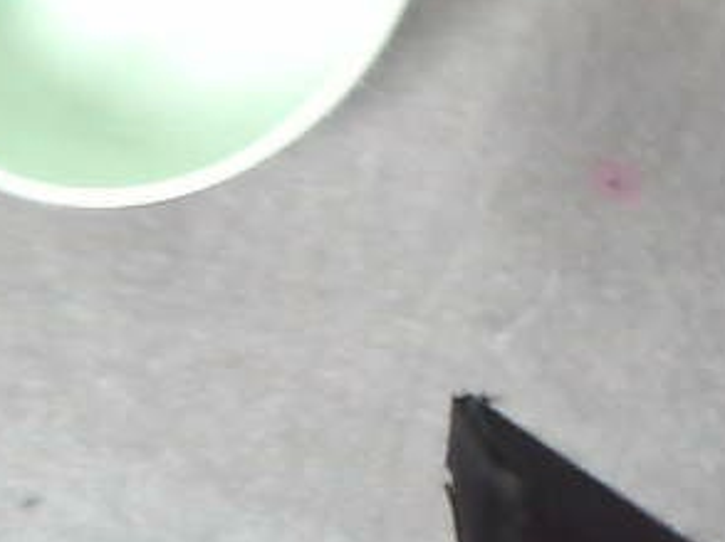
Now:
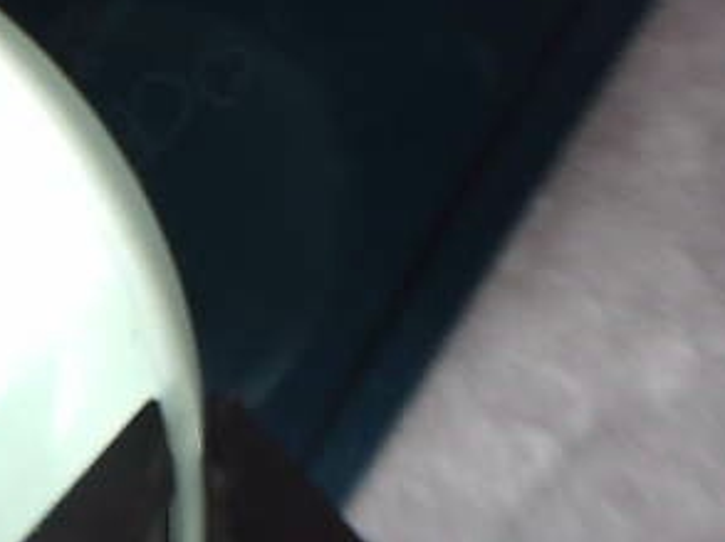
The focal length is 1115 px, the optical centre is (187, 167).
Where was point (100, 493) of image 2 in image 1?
on the gripper
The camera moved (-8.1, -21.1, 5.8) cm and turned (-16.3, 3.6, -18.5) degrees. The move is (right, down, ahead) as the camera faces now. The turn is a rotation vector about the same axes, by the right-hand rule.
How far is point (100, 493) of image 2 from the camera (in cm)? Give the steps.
Match in image 1: it moves with the camera, so can't triangulate
Estimated depth ≈ 10.1 cm
